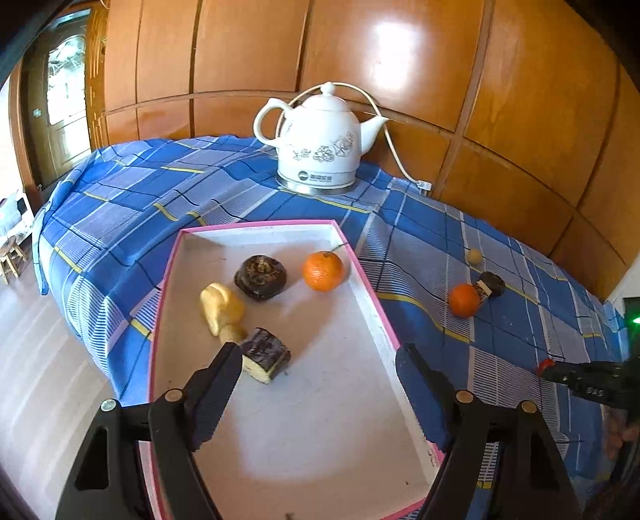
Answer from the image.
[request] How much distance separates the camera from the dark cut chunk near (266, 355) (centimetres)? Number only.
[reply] 15.4
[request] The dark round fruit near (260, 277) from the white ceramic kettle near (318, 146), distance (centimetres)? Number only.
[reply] 24.3
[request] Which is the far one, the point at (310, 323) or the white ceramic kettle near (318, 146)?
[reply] white ceramic kettle near (318, 146)
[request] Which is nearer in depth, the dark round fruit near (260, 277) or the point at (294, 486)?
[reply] point at (294, 486)
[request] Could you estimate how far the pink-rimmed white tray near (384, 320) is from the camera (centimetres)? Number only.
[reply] 19.6
